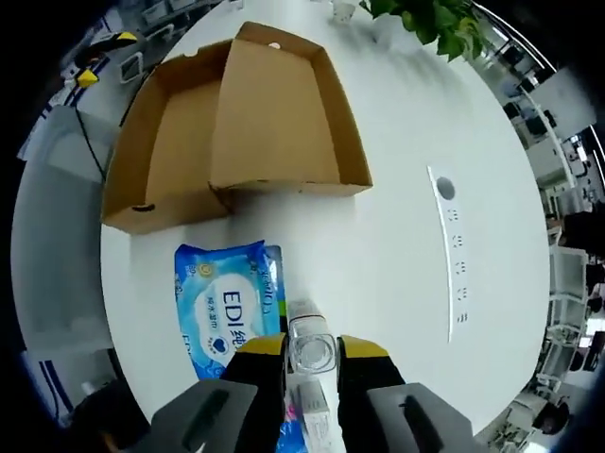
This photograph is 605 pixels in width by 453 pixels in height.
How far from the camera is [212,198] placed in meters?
0.160

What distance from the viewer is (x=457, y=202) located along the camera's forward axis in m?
0.263

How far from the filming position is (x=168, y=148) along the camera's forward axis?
0.740 feet

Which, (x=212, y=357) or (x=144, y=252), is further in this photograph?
(x=144, y=252)

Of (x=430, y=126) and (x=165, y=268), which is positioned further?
(x=430, y=126)

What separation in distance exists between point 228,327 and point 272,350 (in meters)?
0.122

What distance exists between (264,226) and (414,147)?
26.2 cm

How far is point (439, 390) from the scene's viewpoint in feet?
0.733

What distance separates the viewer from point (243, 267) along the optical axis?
0.621ft

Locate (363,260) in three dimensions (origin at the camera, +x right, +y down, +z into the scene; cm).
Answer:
(6.3, 2.2, 23.6)

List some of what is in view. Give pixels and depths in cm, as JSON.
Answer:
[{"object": "blue packet", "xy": [232, 307], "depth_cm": 18.2}]

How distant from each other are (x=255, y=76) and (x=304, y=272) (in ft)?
0.840

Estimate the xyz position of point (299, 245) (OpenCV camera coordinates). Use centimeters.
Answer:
(-1.4, 0.4, 23.1)

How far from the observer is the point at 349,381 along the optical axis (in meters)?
0.062

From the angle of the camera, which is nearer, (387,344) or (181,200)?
(181,200)

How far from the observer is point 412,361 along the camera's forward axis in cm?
22.6

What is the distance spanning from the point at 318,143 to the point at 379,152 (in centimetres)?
9.9

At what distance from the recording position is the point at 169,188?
0.722ft
